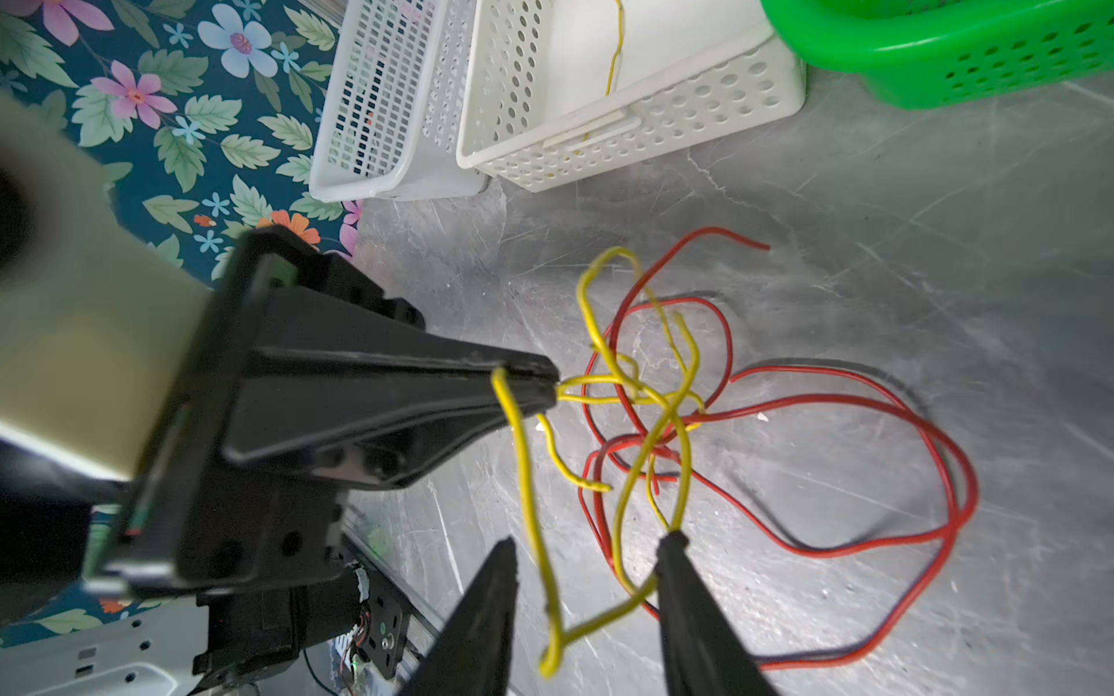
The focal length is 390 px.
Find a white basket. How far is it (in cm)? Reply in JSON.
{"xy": [709, 76], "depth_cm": 20.3}
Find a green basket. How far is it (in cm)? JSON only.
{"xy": [934, 54], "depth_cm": 12.9}
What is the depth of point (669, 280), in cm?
27.9
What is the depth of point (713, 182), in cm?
26.9
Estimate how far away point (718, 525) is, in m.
0.23
